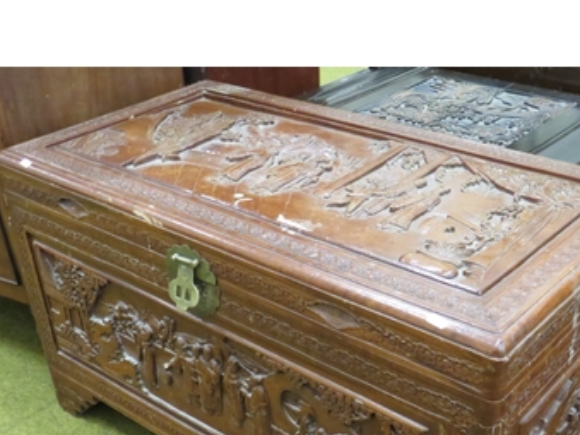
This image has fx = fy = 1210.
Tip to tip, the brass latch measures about 0.12 meters.
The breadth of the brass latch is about 0.08 meters.
